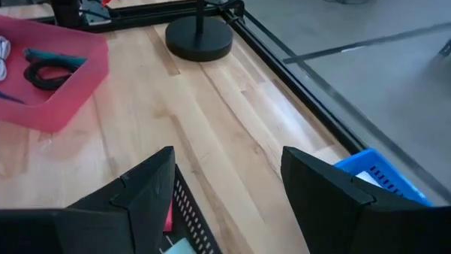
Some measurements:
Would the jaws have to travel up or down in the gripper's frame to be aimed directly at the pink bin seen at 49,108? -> Down.
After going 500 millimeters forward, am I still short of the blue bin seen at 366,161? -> No.
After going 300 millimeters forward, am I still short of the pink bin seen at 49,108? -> No.
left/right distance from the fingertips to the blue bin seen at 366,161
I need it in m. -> Right: 0.203 meters.
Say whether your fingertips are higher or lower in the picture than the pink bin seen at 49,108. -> Lower.
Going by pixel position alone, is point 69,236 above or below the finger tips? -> Below.
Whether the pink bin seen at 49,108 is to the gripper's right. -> No.
